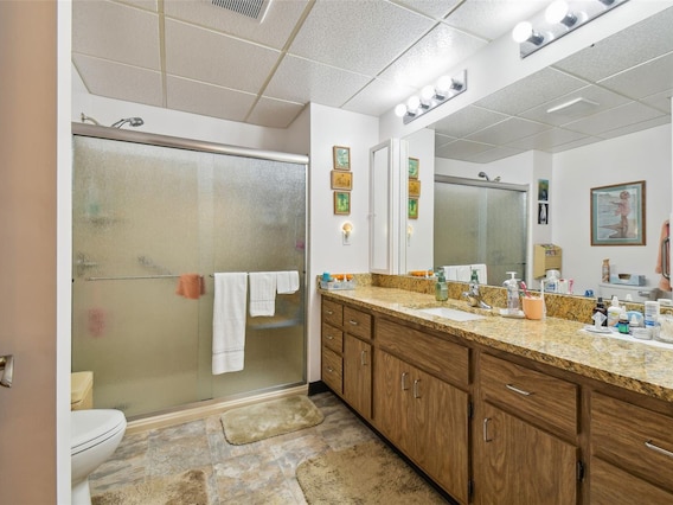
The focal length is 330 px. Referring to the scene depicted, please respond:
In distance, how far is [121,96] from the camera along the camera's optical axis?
8.73ft

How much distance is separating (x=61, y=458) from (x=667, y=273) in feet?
6.40

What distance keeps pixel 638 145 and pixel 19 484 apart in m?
2.19

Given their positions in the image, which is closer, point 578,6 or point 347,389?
point 578,6

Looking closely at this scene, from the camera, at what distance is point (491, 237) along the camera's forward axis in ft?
6.82

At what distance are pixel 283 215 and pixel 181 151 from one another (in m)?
0.82

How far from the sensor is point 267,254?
2577 mm

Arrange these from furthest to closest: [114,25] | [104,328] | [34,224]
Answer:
[104,328] → [114,25] → [34,224]

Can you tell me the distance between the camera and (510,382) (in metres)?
1.14

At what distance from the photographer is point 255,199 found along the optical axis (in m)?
2.53

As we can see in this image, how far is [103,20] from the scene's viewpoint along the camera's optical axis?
180 cm

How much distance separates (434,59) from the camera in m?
2.04

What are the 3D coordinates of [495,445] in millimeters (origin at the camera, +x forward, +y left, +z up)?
(1188, -597, -719)

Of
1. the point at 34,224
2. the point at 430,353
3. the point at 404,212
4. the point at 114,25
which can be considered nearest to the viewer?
the point at 34,224

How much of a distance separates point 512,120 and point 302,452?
2.30 meters

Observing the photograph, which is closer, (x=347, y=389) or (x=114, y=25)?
(x=114, y=25)

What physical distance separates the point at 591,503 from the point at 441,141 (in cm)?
211

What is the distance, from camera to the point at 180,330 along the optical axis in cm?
237

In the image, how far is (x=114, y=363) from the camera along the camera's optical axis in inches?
86.8

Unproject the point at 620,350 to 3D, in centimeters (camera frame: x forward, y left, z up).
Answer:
(103, -94, -32)

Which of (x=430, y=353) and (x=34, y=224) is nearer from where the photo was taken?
(x=34, y=224)

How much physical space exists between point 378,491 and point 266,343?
135 cm

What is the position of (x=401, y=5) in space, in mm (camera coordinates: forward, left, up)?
(1601, -323, 1221)
